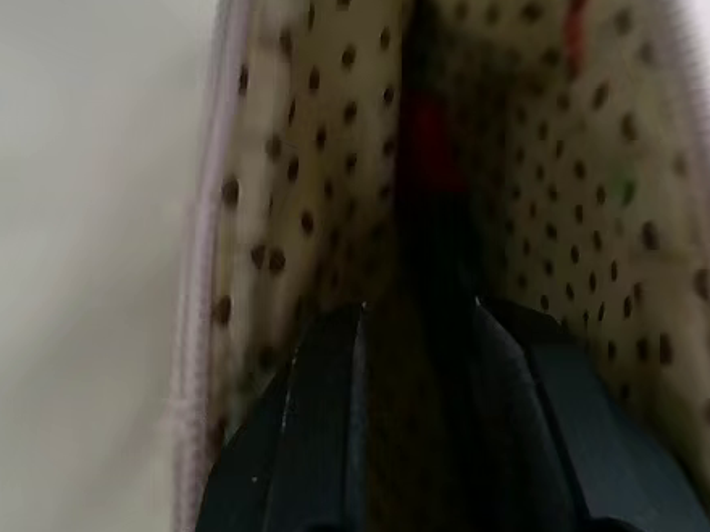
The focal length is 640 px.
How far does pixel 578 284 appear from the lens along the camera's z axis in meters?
0.09

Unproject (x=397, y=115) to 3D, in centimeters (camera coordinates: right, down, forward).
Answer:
(0.8, -2.9, 12.4)

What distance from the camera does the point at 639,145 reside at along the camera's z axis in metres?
0.07

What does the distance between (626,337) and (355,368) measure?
0.03 metres

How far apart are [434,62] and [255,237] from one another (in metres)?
0.06

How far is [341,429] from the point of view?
0.07m

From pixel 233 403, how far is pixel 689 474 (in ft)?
0.18

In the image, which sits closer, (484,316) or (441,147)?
(484,316)

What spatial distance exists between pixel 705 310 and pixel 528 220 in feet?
0.16

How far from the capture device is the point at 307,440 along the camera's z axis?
0.07 meters

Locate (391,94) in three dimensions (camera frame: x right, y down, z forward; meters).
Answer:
(0.007, -0.032, 0.117)

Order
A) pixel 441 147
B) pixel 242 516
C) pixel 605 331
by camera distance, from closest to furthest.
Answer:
pixel 242 516 < pixel 605 331 < pixel 441 147

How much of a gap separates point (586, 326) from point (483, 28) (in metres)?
0.05

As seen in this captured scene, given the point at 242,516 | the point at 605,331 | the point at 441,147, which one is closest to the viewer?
the point at 242,516

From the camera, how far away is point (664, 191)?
70 millimetres

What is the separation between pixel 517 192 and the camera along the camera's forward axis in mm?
115

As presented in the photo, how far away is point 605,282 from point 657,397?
18 mm

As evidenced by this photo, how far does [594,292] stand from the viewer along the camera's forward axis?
0.09 meters

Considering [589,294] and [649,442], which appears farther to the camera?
[589,294]

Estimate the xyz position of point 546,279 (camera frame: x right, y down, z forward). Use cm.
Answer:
(3.3, 0.2, 10.7)

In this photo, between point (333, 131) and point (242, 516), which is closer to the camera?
point (242, 516)

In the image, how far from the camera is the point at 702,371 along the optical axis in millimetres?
65

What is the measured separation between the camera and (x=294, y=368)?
7.5 centimetres
